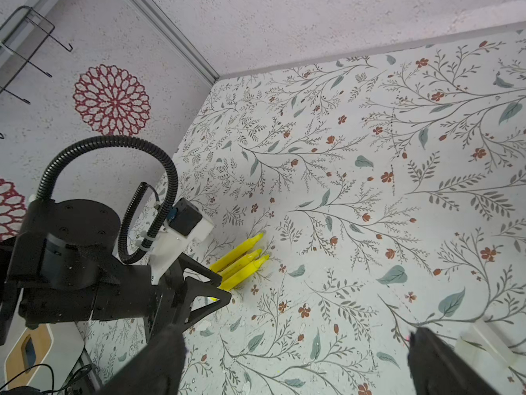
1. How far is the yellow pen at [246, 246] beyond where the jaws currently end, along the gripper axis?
12 inches forward.
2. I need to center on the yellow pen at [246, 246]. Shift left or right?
Left, judging by the image.
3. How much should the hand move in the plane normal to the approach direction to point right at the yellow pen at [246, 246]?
It's 3 inches left and 7 inches down in the gripper's frame.
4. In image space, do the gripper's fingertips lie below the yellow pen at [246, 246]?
Yes.
